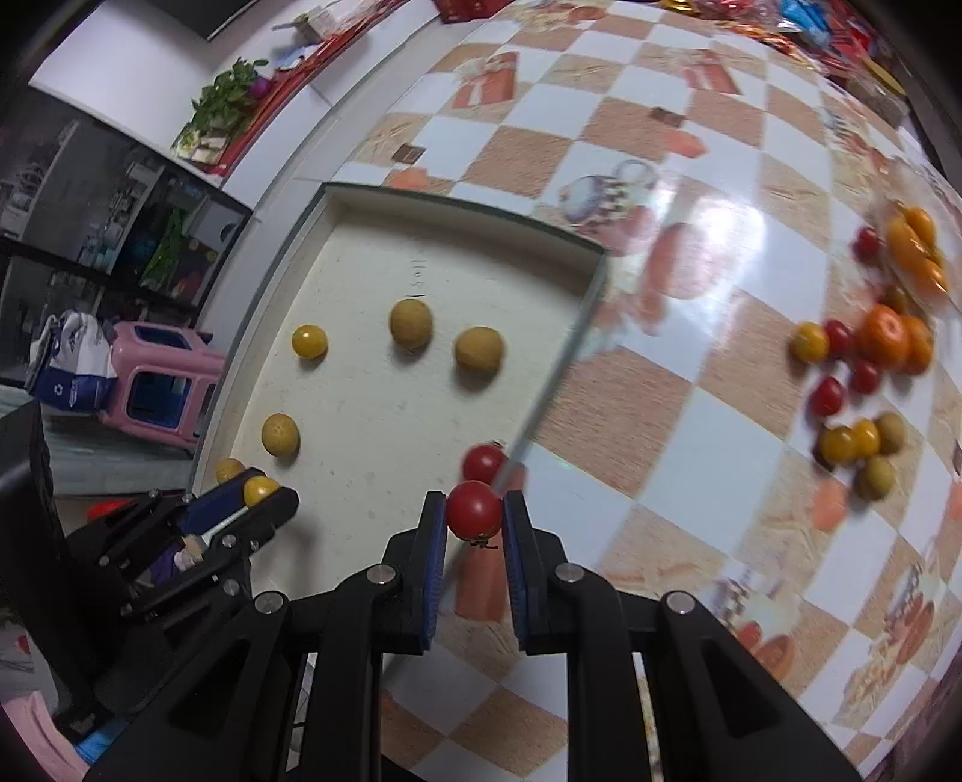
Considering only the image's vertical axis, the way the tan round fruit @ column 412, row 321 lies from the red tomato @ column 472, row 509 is up.
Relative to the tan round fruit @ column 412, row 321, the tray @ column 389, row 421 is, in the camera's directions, 16 mm to the left, 53 mm down and 21 mm forward.
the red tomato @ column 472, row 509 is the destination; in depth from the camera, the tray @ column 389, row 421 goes closer
